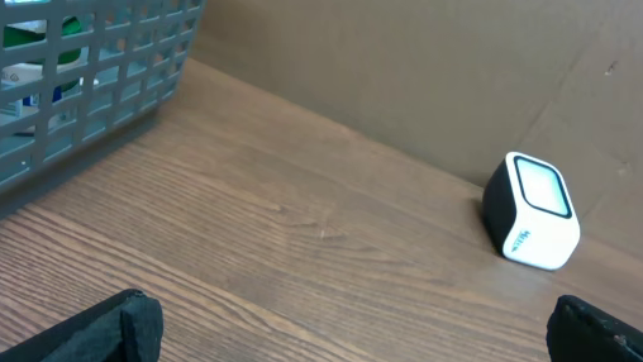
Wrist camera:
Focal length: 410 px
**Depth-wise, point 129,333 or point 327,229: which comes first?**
point 129,333

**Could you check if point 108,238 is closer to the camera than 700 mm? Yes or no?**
Yes.

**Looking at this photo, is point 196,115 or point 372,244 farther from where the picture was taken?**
point 196,115

